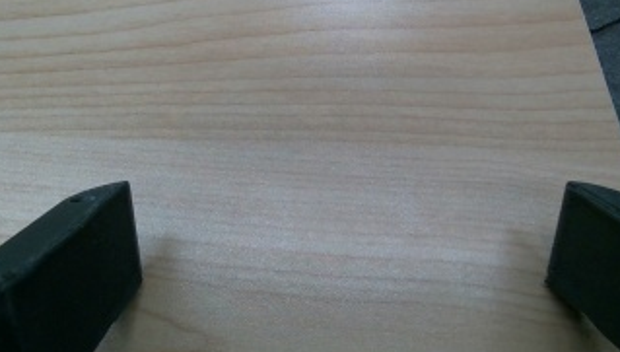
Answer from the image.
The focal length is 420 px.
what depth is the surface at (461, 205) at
roughly 10.4 cm
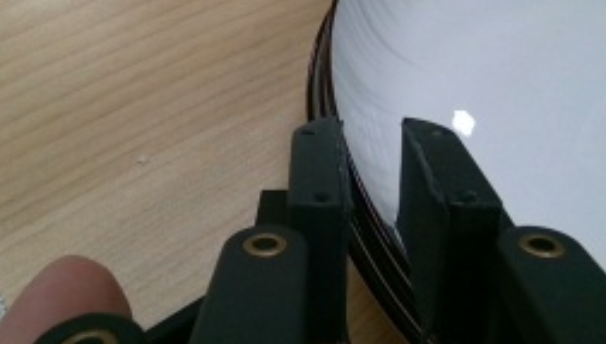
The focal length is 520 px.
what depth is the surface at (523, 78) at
roughly 17.1 cm
